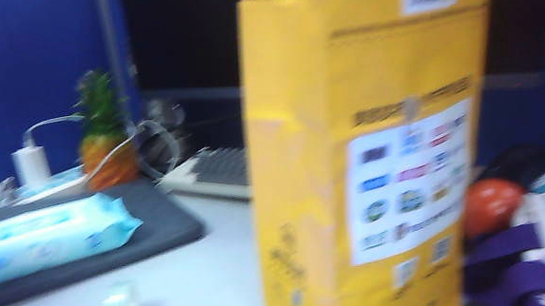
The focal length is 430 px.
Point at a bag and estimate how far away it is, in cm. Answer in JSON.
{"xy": [362, 71], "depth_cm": 23.7}
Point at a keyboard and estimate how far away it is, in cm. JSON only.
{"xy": [215, 173], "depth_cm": 76.6}
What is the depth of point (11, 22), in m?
0.80
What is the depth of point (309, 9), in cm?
22.8
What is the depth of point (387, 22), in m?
0.23
